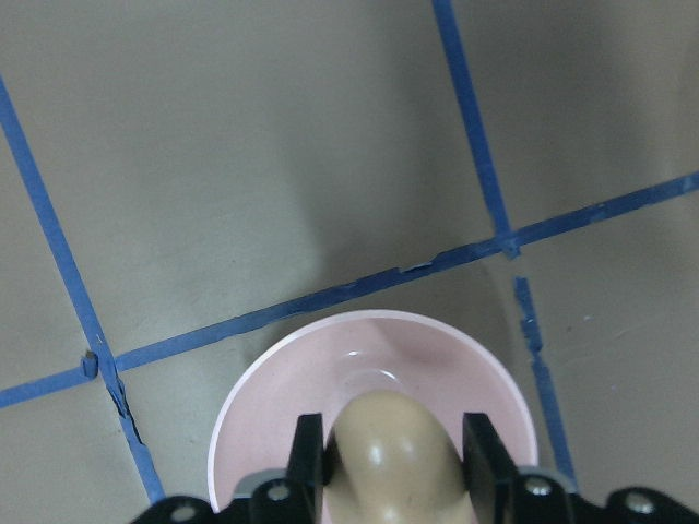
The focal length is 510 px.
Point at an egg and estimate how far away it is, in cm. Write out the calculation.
Location: (392, 459)
Edges: (336, 457), (459, 457)
Size in pixels = 459 − 336 = 123 px
Physical size ≈ 3.7 cm
Depth = focal length × physical size / size in pixels = 510 × 3.7 / 123 = 15.3 cm
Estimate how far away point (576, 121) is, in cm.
29.4
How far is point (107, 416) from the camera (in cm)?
30.5
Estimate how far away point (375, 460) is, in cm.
14.6
